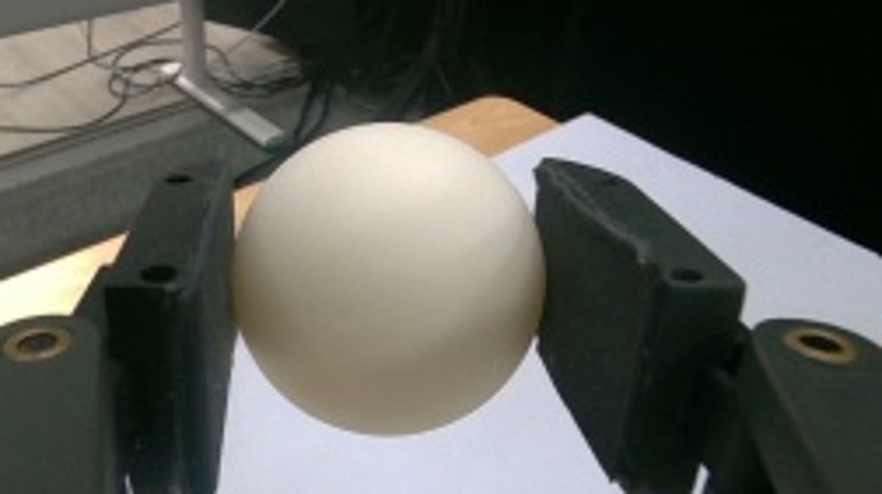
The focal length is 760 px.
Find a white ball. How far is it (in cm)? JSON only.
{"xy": [390, 243], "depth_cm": 10.2}
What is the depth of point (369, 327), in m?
0.10
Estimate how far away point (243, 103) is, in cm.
216.9
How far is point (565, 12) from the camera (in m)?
1.56
